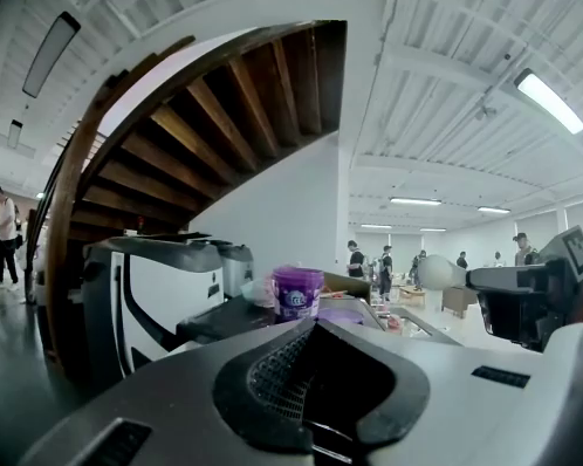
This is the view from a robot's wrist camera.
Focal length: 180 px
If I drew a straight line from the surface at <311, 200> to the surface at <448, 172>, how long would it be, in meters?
2.509 m
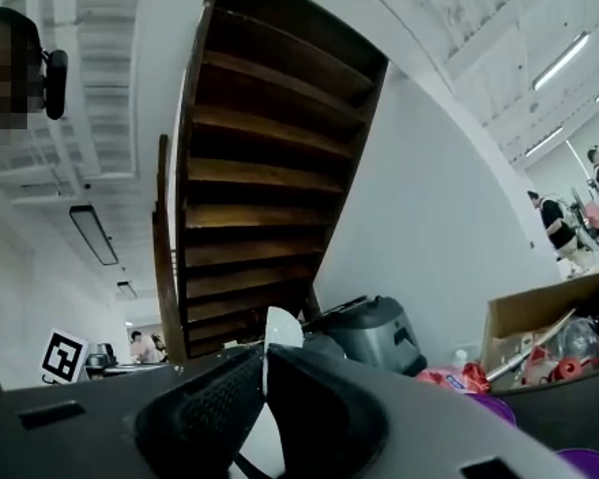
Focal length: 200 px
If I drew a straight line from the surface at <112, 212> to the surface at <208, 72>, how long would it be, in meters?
1.848 m
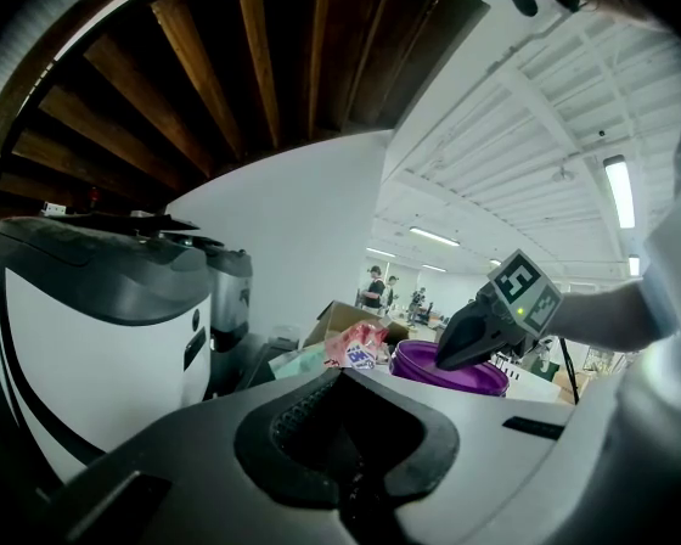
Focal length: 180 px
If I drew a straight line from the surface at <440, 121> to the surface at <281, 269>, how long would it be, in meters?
1.665 m
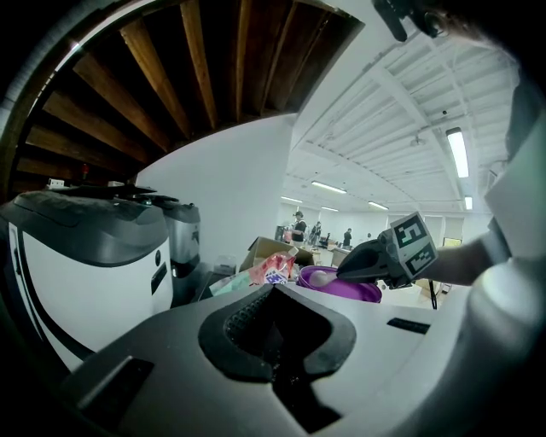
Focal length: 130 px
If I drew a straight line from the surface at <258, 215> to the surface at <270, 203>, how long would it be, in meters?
0.201 m
